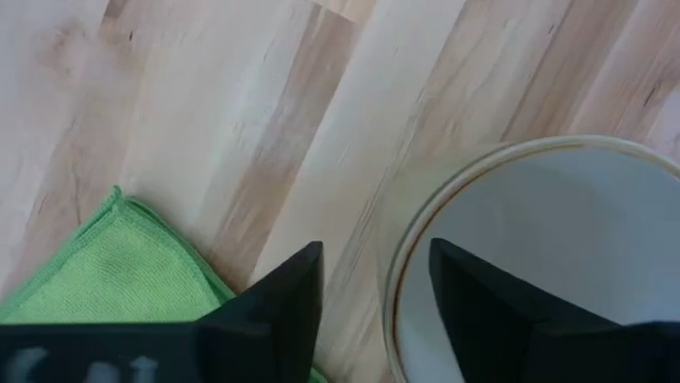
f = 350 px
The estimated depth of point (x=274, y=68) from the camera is 19.2 cm.
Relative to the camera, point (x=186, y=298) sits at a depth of 19.4 cm.
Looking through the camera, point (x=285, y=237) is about 20.4 cm away.
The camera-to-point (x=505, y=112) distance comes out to 19.7 cm.
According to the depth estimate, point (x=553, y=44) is 19.3 cm from the camera.
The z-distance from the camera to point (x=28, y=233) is 20.1 cm.
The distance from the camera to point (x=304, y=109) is 19.5 cm.
